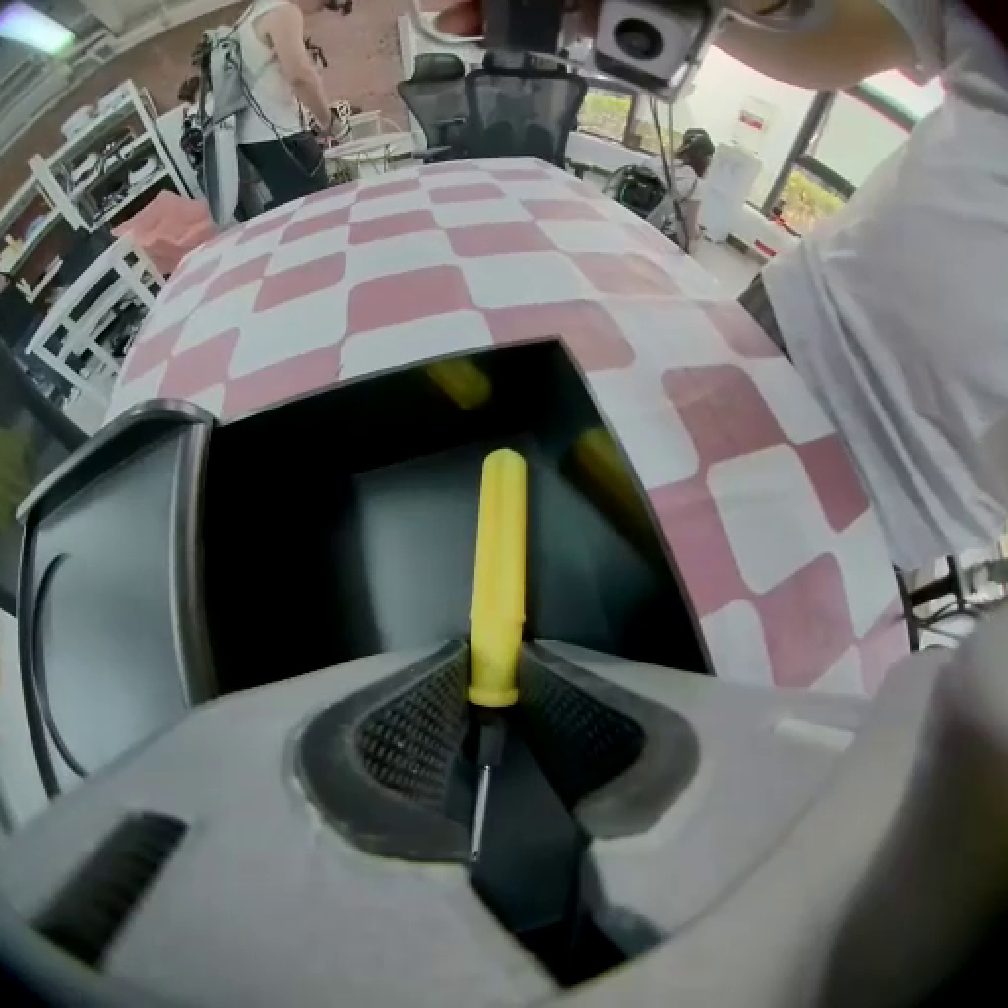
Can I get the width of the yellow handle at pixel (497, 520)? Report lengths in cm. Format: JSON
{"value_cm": 1.8}
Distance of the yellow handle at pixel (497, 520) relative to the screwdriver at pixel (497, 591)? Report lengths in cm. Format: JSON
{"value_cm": 2.6}
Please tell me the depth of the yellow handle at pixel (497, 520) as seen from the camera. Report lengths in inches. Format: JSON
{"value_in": 4.3}
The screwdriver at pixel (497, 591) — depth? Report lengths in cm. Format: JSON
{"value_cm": 10.4}
